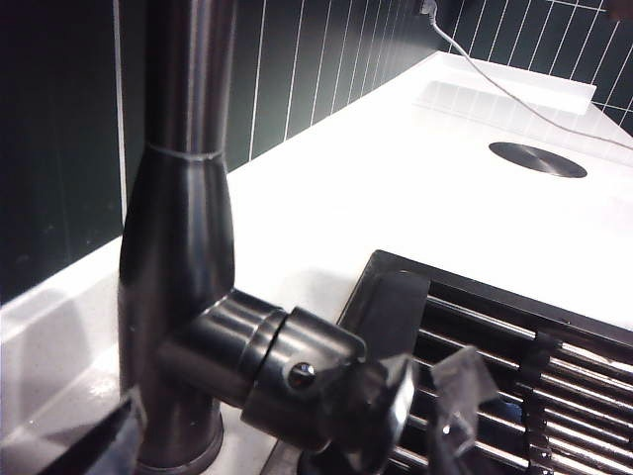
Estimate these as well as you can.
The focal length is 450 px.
Q: Which is nearer to the camera, would you say: point (154, 113) or point (323, 142)?
A: Point (154, 113), by the look of it.
Q: Which is nearer to the camera, would you say: point (408, 54) or point (120, 79)?
A: Point (120, 79), by the look of it.
Q: Which is nearer to the camera, would you say: point (532, 218) or point (318, 364)?
A: Point (318, 364), by the look of it.
